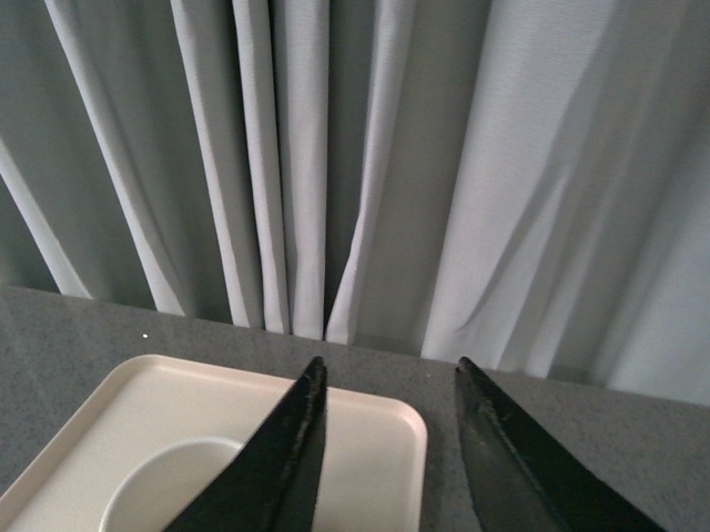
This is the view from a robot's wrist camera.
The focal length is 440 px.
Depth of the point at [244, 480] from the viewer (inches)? 2.5 in
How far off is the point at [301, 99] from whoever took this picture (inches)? 13.1 in
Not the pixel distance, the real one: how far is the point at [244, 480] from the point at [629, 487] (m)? 0.398 m
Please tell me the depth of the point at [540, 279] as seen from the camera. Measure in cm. 36.5 cm
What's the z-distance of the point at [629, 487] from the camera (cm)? 35.0 cm
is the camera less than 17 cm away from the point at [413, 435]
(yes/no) No
